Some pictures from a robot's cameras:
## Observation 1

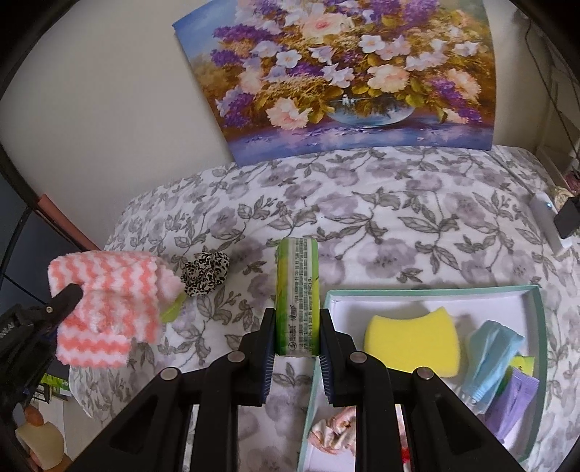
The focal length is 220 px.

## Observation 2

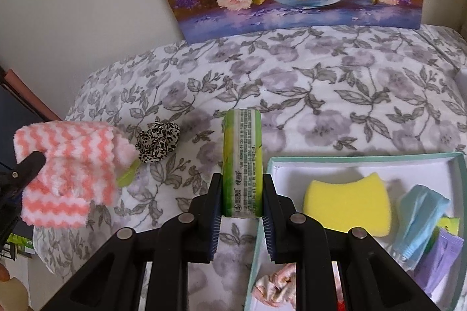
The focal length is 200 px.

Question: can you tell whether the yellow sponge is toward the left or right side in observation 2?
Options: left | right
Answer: right

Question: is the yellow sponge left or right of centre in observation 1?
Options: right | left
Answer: right

